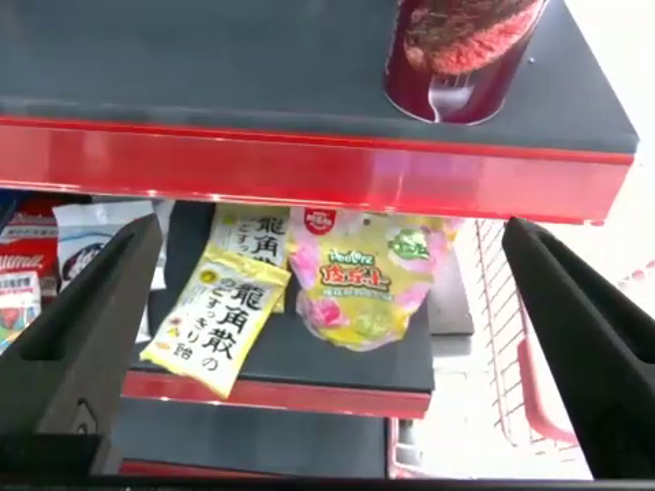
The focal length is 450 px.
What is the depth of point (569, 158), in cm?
22.7
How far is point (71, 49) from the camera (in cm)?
27.0
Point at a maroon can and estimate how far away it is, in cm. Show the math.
Position in the image: (463, 38)
Endpoints: (388, 62), (520, 62)
Apparent size = 520 - 388 = 132 px
True size ≈ 6.2 cm
Distance from the camera = focal length · true size / apparent size = 450 · 6.2 / 132 = 21.1 cm
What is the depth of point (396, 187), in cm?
24.5
